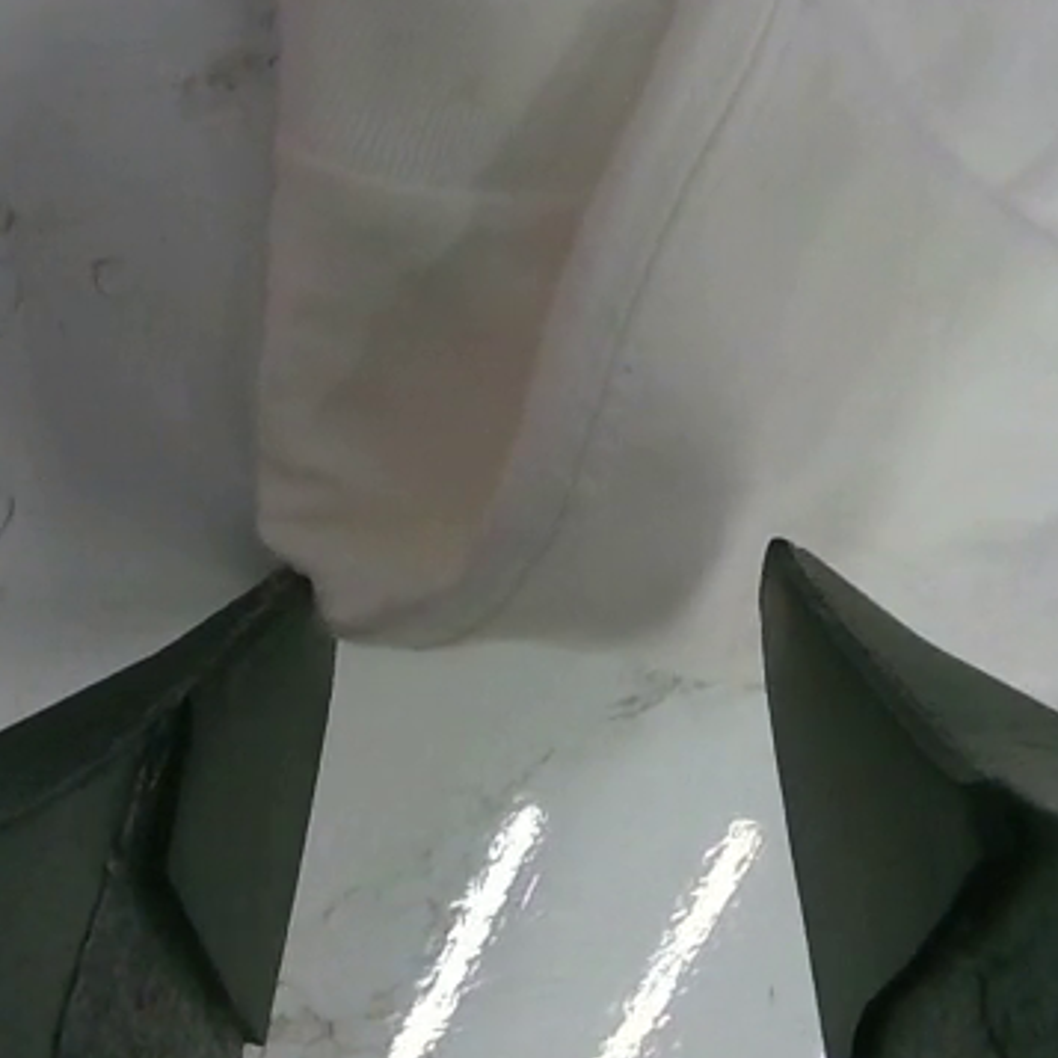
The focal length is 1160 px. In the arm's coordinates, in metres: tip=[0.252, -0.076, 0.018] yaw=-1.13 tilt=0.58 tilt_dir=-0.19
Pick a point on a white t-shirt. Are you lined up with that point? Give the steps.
White t-shirt: pixel (908, 149)
Going straight down, the gripper lands at: (536, 577)
Gap right in the picture ≈ 0.054 m
Gap up in the picture ≈ 0.051 m
Picture right, in the arm's axes = (cos(yaw), sin(yaw)) = (cos(-1.13), sin(-1.13)) = (0.427, -0.904)
Picture up, in the arm's axes = (-sin(yaw), cos(yaw)) = (0.904, 0.427)
Move = gap right × picture right + gap up × picture up = 0.054 × (0.427, -0.904) + 0.051 × (0.904, 0.427) = (0.069, -0.027) m
New position = tip + move = (0.252, -0.076) + (0.069, -0.027) = (0.321, -0.103) m
Distance to move = √(0.069² + (-0.027)²) = 0.074 m
Lined up (within 0.02 m)? 0.074 ≥ 0.02, so no
